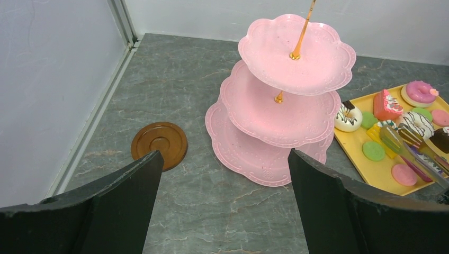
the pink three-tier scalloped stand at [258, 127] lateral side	right
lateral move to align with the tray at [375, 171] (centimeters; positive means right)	29.2
